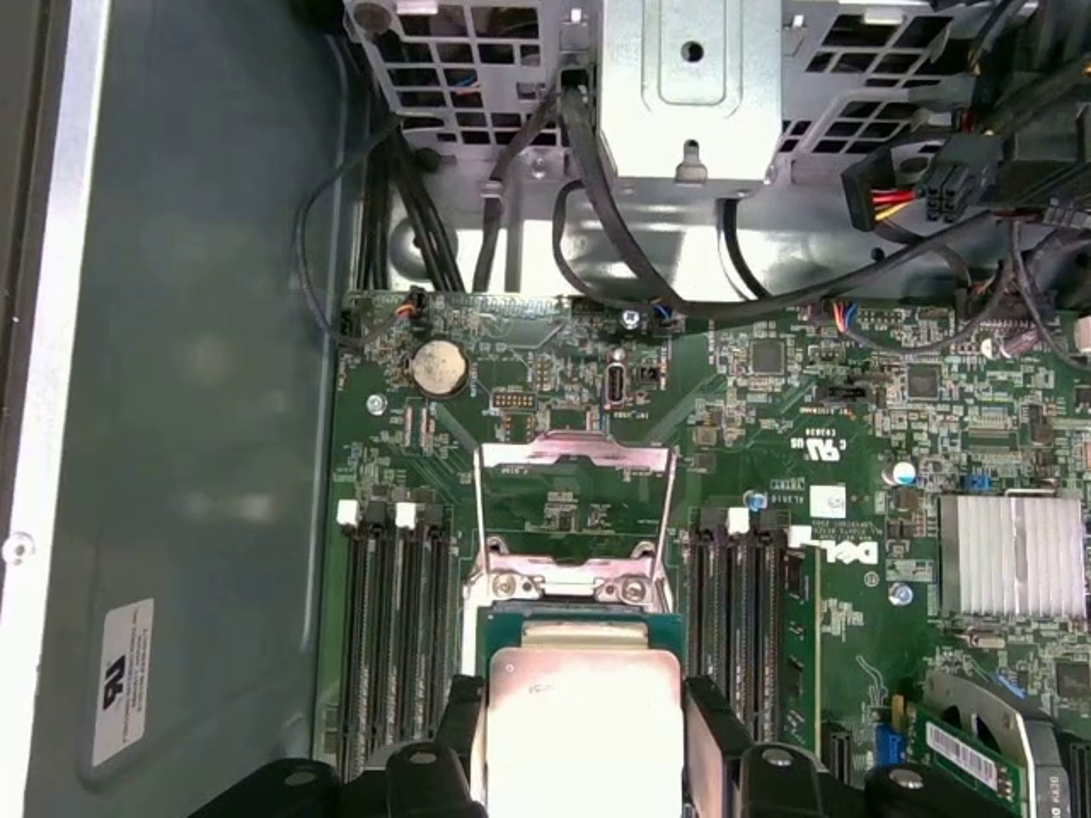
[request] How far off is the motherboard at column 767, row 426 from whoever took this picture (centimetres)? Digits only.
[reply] 25.1
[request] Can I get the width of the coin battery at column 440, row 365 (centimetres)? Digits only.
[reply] 2.2
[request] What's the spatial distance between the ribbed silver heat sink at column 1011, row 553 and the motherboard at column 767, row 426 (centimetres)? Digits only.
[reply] 9.4
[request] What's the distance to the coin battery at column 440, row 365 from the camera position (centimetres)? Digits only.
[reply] 25.1
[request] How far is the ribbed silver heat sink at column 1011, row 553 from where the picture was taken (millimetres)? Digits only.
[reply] 234
